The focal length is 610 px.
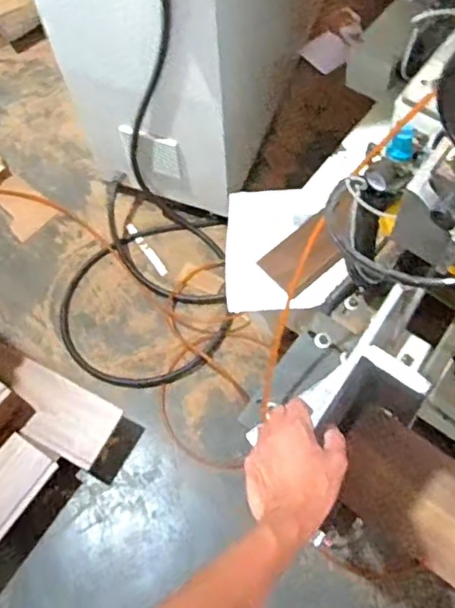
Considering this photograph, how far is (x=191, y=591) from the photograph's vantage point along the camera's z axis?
44.5cm

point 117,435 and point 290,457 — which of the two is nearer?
point 290,457

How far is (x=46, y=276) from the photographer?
165.1cm

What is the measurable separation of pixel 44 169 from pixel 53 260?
31.9 centimetres

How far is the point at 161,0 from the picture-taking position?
1.050 metres

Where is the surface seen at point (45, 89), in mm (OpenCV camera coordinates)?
(-587, -697, 1953)

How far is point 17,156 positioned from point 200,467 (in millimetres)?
1046

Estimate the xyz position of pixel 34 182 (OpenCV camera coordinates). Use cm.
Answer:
(-56.0, -35.8, 178.6)

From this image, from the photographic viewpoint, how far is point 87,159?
1795 millimetres

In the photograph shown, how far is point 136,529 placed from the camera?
4.640 ft

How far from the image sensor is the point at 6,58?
1998mm

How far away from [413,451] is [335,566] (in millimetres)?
541

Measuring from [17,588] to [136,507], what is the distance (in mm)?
272

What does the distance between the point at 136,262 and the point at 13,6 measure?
3.209 ft

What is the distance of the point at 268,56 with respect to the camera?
1.497 m

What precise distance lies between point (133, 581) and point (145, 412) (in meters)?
0.352

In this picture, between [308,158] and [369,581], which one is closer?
[369,581]

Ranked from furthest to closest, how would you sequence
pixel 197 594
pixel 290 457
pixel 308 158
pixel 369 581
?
pixel 308 158 > pixel 369 581 > pixel 290 457 > pixel 197 594

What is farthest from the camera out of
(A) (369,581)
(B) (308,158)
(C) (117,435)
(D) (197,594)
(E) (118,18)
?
(B) (308,158)

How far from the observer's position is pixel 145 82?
4.150 ft

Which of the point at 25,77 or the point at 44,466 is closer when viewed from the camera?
the point at 44,466

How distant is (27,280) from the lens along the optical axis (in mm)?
1652

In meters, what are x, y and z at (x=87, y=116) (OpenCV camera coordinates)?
(-0.331, -0.445, 1.428)
